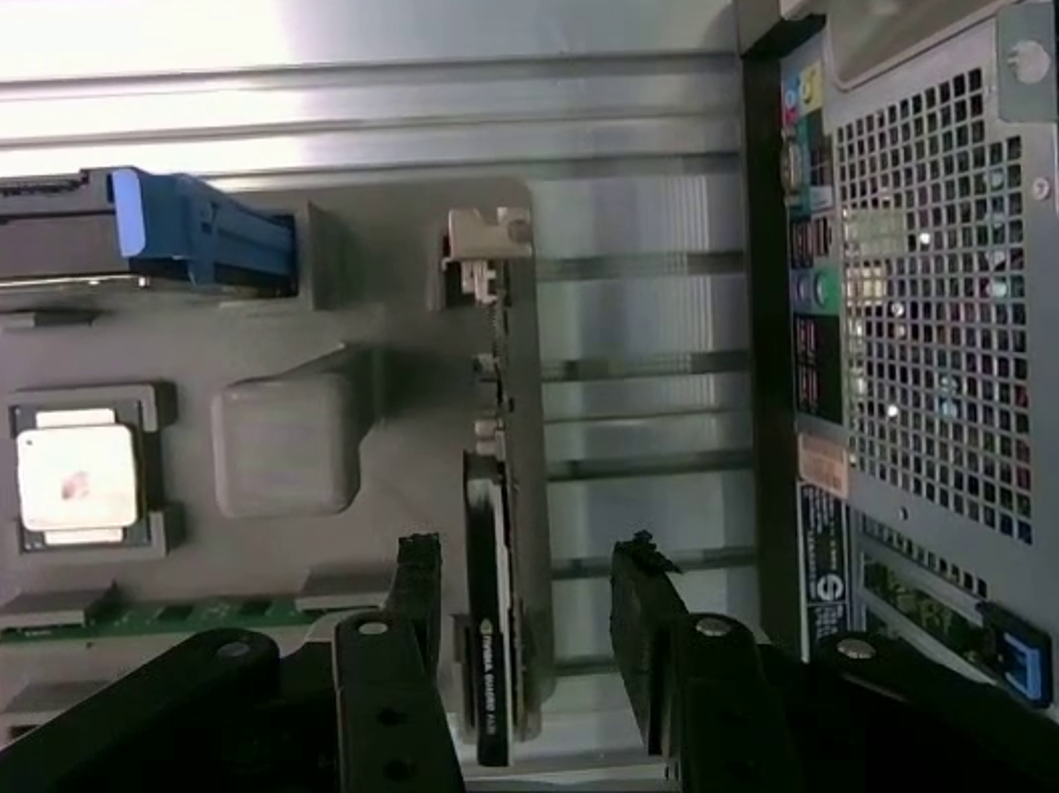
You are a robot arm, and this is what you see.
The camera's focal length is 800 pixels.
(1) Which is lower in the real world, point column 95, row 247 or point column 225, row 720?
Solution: It's point column 95, row 247.
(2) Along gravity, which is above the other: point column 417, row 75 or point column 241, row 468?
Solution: Point column 241, row 468 is higher.
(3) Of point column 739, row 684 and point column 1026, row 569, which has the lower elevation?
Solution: It's point column 1026, row 569.
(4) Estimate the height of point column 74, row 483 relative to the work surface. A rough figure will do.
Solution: It's 1 inch up.
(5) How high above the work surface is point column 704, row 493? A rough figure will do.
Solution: It's 0 inches up.
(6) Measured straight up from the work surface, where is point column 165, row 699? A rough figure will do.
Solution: It's 9 inches up.
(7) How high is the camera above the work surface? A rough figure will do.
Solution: It's 12 inches up.
